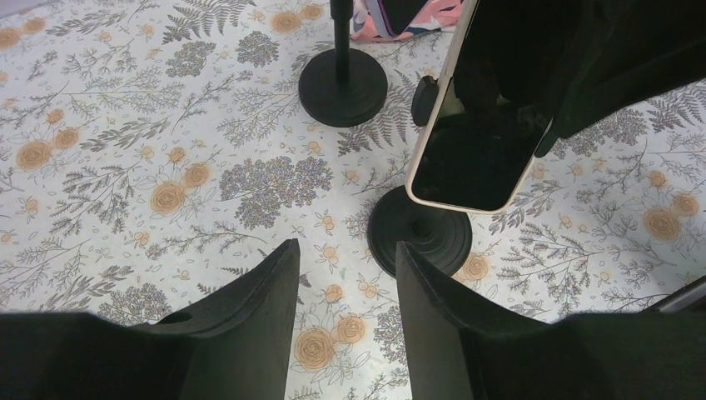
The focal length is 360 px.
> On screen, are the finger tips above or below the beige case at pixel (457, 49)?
below
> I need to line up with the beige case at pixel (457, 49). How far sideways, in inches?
right: 2.2
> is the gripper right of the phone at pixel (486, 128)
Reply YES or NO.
NO
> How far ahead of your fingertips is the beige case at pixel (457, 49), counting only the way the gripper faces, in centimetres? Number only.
10.0
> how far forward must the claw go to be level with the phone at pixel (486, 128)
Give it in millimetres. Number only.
87
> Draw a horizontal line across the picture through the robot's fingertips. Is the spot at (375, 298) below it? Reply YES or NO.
YES
